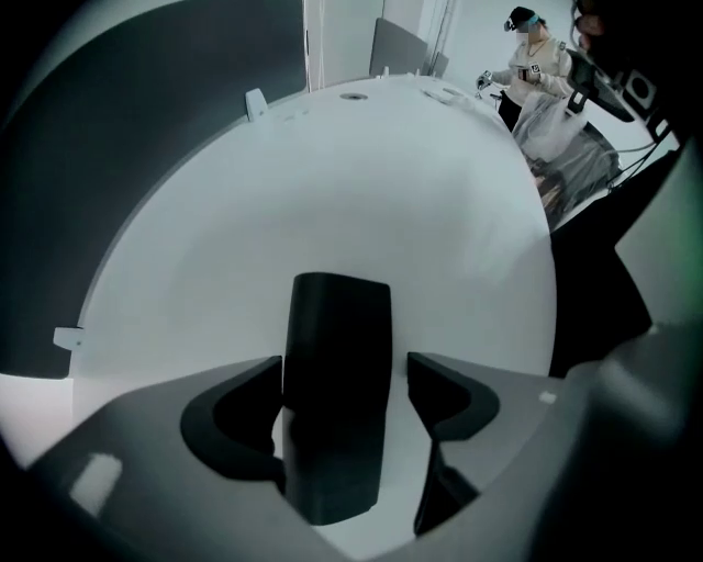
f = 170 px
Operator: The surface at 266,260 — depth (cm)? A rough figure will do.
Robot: Approximately 11 centimeters
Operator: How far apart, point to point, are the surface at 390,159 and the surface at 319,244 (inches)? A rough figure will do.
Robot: Approximately 5 inches
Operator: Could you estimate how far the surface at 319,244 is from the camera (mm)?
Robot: Approximately 111 millimeters
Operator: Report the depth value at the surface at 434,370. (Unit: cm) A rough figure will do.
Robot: Approximately 7 centimeters
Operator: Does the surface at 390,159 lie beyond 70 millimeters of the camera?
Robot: Yes
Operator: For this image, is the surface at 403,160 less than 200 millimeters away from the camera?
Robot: Yes
